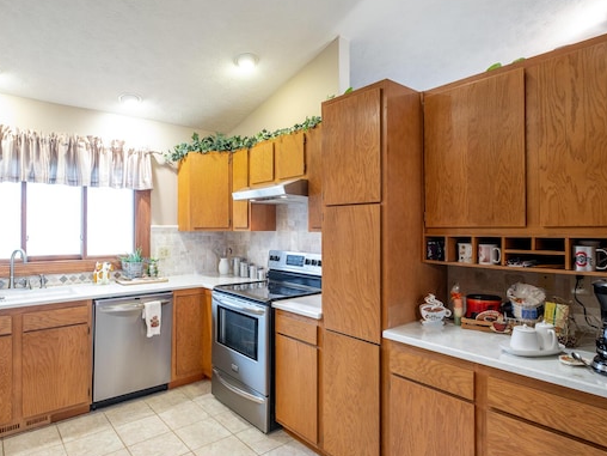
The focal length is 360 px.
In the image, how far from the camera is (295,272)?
10.4 feet

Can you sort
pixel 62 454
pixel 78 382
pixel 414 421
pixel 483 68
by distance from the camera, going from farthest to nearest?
pixel 483 68 → pixel 78 382 → pixel 62 454 → pixel 414 421

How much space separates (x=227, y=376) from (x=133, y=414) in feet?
2.57

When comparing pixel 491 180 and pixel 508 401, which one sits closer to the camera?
pixel 508 401

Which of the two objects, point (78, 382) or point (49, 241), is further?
point (49, 241)

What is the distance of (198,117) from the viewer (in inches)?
149

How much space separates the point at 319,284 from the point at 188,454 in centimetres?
151

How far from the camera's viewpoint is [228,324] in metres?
2.86

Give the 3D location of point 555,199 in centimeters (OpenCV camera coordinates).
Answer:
(108, -12, 160)

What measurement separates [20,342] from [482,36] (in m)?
3.95

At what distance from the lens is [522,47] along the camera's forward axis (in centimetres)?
280

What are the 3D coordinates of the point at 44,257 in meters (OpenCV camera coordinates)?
(-2.30, 0.27, 3.07)

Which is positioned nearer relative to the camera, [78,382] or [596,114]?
[596,114]

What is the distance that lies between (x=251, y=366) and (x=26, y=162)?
2.51 m

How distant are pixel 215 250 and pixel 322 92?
2.15 m

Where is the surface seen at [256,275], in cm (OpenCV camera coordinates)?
(-49, 49, 365)

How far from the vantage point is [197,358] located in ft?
10.8

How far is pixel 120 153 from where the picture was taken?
3415 mm

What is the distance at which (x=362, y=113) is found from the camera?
1983mm

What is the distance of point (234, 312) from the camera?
2.79 meters

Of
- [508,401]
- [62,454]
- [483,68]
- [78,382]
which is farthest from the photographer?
[483,68]

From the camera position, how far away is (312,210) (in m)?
2.75

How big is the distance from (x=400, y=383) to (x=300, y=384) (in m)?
0.77
